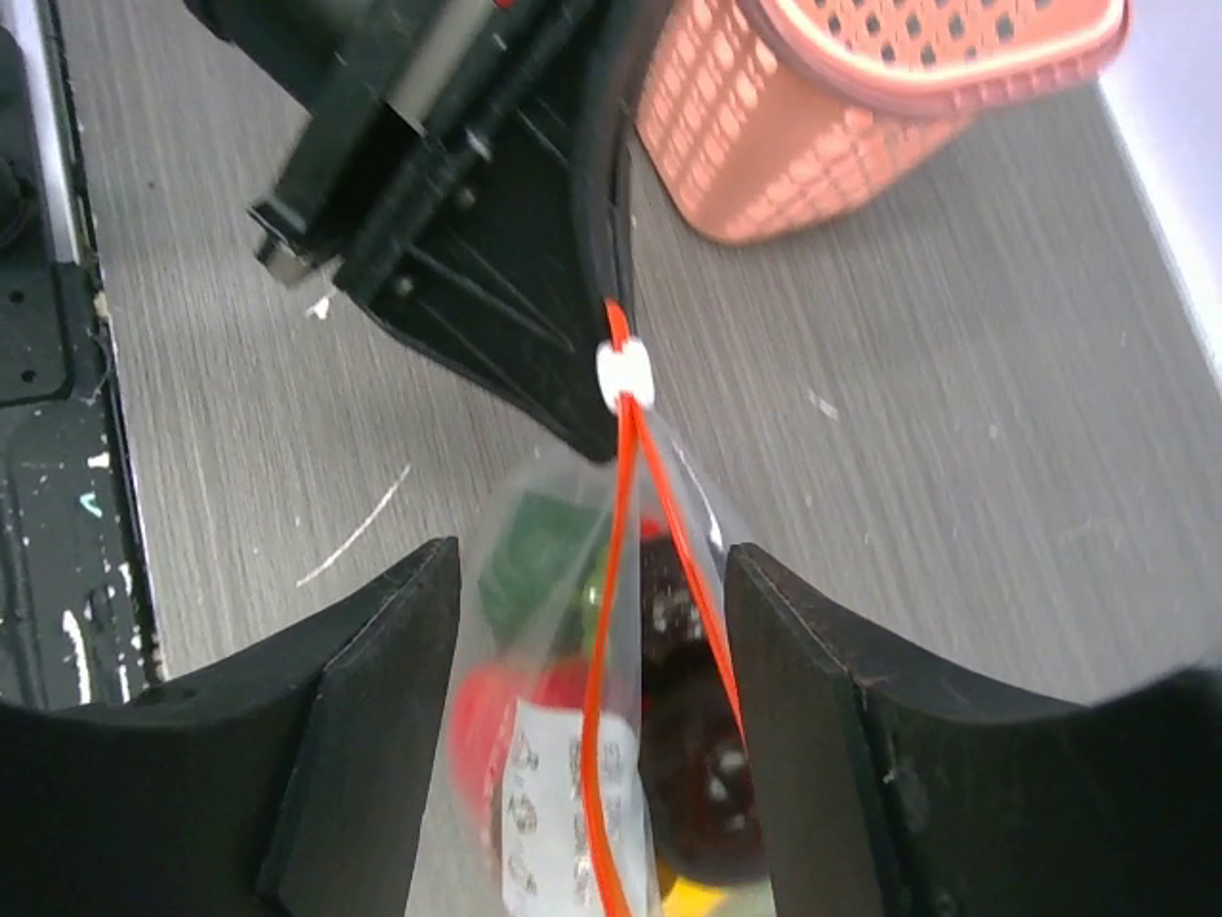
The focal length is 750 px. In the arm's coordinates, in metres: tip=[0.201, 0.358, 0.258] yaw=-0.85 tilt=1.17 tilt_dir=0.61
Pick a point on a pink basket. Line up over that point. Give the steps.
Pink basket: at (760, 151)
Spot straight below the gripper: (470, 632)
Error right in the picture ≈ 0.118 m
Error up in the picture ≈ 0.225 m
Picture right, in the arm's axes = (cos(yaw), sin(yaw)) = (cos(-0.85), sin(-0.85)) = (0.660, -0.751)
Picture up, in the arm's axes = (-sin(yaw), cos(yaw)) = (0.751, 0.660)
Move = error right × picture right + error up × picture up = 0.118 × (0.660, -0.751) + 0.225 × (0.751, 0.660) = (0.247, 0.060) m
New position = tip + move = (0.201, 0.358) + (0.247, 0.060) = (0.448, 0.418) m
Length of the move = √(0.247² + 0.060²) = 0.254 m
Already lined up (within 0.02 m)? 0.254 ≥ 0.02, so no
